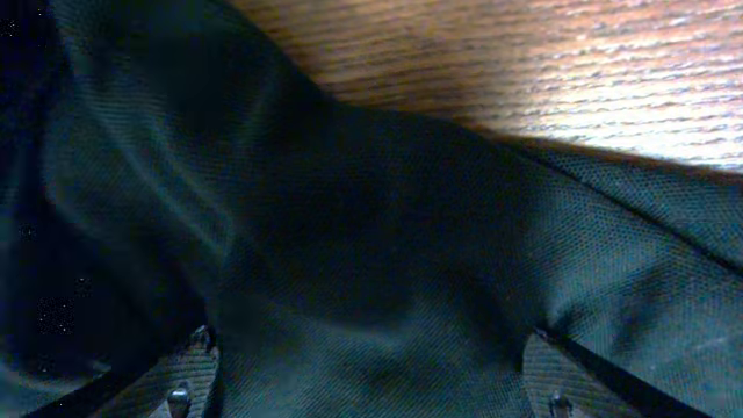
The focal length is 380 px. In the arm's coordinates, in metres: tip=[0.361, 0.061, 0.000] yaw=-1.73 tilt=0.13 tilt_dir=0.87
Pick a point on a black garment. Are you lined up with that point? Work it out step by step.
Black garment: pixel (373, 242)
Spot straight below the gripper: (367, 346)
Offset right in the picture ≈ 0.001 m
Offset up in the picture ≈ 0.027 m
Picture right, in the arm's axes = (cos(yaw), sin(yaw)) = (cos(-1.73), sin(-1.73)) = (-0.159, -0.987)
Picture up, in the arm's axes = (-sin(yaw), cos(yaw)) = (0.987, -0.159)
Move = offset right * picture right + offset up * picture up = 0.001 * (-0.159, -0.987) + 0.027 * (0.987, -0.159) = (0.026, -0.005) m
Goal = tip + move = (0.361, 0.061) + (0.026, -0.005) = (0.387, 0.056) m
Length of the move = sqrt(0.026^2 + (-0.005)^2) = 0.026 m
Lined up (within 0.02 m)? 0.026 >= 0.02, so no
